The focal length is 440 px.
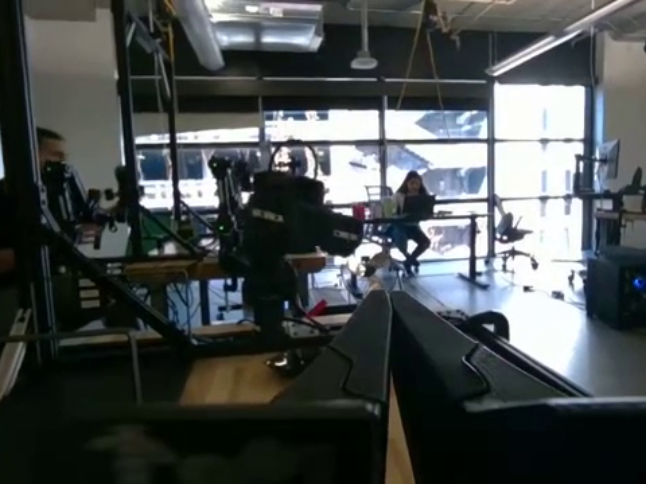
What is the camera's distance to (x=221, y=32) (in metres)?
4.04

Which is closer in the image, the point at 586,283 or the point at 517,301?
the point at 586,283

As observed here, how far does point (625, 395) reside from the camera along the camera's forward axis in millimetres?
2183

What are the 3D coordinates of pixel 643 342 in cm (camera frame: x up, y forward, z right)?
(-69.8, 286.8, 222.9)

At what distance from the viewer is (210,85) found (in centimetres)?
443.2

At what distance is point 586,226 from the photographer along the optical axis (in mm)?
4497

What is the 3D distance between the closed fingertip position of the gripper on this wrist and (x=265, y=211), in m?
0.50

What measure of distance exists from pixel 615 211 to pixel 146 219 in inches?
135.48

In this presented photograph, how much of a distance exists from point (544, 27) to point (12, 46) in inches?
198.76

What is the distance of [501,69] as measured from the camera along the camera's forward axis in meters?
4.54

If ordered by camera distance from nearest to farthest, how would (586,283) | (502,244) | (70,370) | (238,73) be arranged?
(70,370) → (586,283) → (238,73) → (502,244)

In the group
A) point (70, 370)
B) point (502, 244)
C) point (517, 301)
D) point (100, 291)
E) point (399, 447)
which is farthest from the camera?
point (502, 244)

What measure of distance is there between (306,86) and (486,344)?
419.0 cm

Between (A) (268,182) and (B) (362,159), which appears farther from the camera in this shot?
(B) (362,159)

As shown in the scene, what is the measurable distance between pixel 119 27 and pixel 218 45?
7.402 feet

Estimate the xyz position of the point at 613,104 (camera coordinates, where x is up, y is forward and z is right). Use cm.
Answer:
(144.5, 433.6, 303.7)

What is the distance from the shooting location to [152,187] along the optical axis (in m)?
3.82

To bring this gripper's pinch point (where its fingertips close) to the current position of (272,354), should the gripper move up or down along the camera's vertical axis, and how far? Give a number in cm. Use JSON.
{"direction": "down", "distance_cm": 17.5}

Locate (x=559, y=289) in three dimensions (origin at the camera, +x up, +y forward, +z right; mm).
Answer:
(-474, 4172, 2341)

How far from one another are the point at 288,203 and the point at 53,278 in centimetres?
40.8

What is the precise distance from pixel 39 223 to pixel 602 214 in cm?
396.5

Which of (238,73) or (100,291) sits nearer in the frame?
(100,291)

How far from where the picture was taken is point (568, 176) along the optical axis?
15.549ft

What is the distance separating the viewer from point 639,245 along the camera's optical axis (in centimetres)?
337.9

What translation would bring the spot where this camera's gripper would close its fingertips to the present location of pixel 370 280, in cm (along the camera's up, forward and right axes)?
(-35.8, 420.0, 45.8)

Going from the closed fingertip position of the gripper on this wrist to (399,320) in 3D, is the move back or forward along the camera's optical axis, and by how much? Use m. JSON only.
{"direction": "back", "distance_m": 0.018}

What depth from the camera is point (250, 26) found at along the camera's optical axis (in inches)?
153.93
